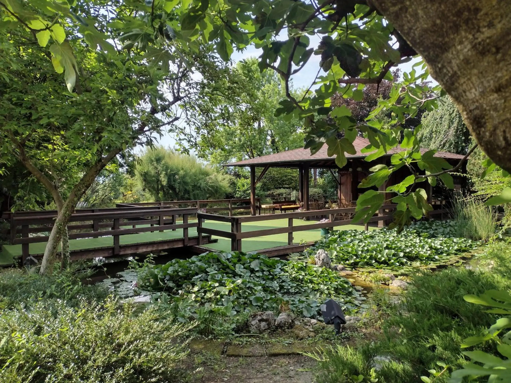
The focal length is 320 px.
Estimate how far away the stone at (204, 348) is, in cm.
310.5
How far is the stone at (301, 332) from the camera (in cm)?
340.4
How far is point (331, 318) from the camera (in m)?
3.32
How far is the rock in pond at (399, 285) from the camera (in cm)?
546.9
